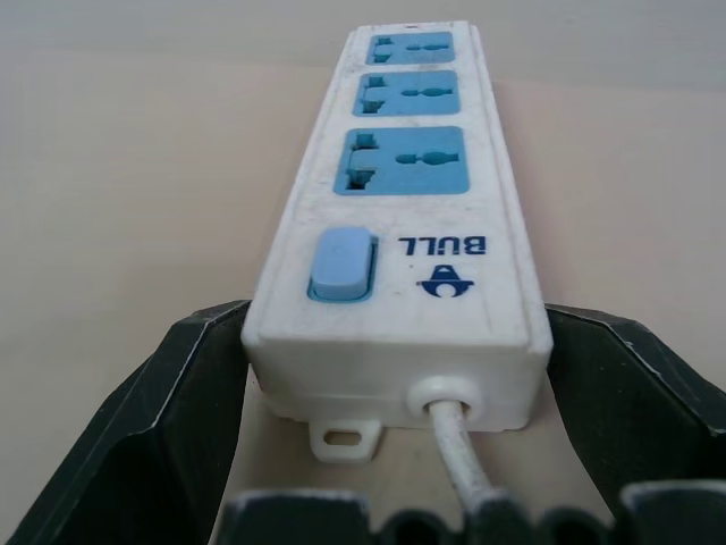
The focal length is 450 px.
Work out how far the surface at (x=422, y=187) is from the camera's viewpoint. Measure in m.
0.109 metres
Work out how far the surface at (x=348, y=432) is from the camera's viewpoint. Measure in m.
0.097 metres
Work out how far the surface at (x=413, y=45) is from the camera's viewpoint. Measure in m.
0.168 metres
Work out how far the surface at (x=243, y=355) is from the camera's viewpoint. Measure in m.
0.088 metres
Work out how far the surface at (x=197, y=525) is from the camera's viewpoint. Measure in m.
0.064 metres
Work out how far the surface at (x=437, y=248) is from the camera's viewpoint. Measure in m.
0.094 metres
So how far is the surface at (x=348, y=432) from the surface at (x=413, y=45)? Measure in m.
0.142 metres
